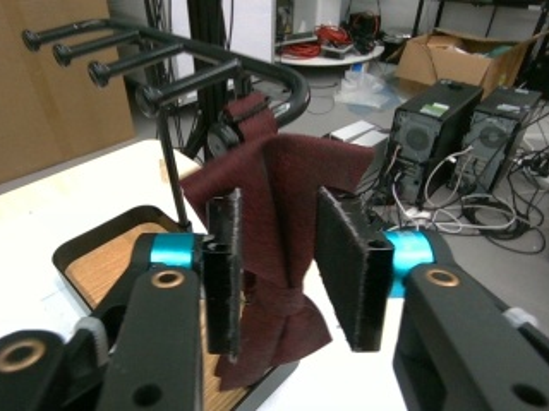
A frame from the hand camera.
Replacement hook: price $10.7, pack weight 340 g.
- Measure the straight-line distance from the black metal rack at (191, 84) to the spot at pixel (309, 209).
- Roughly 0.076 m
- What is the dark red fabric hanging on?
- It is hanging on the black metal stand.
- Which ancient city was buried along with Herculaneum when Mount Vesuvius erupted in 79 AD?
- Pompeii was buried in that eruption.
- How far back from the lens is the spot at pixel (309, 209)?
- Roughly 0.124 m
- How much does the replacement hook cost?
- $10.7
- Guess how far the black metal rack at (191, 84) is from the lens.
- Roughly 0.154 m
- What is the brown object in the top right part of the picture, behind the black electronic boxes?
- It is an open cardboard box.
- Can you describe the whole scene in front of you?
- Your two black gripper jaws are open around a dark red bow-shaped piece of fabric hanging from a black metal stand with several arms. The stand is on a white surface, and behind it is a cluttered room with cardboard, black electronic boxes and tangled cables on a grey floor.
